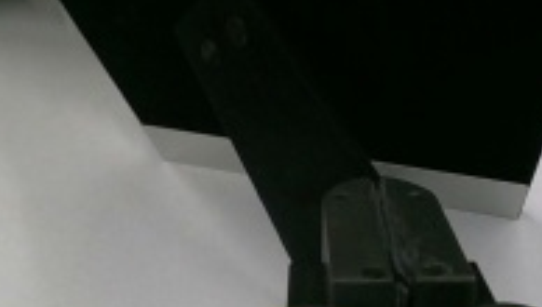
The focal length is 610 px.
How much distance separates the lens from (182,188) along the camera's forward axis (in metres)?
0.269

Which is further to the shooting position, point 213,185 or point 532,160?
point 213,185

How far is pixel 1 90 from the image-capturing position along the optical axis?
0.335 meters

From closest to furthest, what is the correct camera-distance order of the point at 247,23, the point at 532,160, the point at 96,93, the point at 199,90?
the point at 247,23 → the point at 532,160 → the point at 199,90 → the point at 96,93

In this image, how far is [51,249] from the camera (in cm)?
25.5

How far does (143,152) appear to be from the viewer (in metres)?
0.288

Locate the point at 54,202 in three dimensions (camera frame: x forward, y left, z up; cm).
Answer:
(27.3, 9.4, -2.2)

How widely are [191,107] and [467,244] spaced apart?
0.394 feet

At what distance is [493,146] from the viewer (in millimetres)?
204

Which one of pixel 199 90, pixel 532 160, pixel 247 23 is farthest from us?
pixel 199 90

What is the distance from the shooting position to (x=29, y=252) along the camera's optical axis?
0.255m

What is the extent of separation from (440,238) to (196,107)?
16.7cm

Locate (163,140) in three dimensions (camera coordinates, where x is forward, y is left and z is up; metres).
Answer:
(0.269, 0.046, 0.005)

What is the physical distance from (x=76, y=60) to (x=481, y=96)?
0.768ft

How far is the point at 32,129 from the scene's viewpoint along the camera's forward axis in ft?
1.014

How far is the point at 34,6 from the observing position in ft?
1.274

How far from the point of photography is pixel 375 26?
0.179 m

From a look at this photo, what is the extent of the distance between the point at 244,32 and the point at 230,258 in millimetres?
98

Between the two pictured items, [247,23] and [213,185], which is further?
[213,185]

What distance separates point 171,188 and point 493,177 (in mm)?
135

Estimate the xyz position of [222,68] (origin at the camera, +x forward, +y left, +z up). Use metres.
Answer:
(0.183, 0.014, 0.025)

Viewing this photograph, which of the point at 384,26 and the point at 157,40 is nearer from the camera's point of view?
the point at 384,26

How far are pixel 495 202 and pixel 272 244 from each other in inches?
3.50
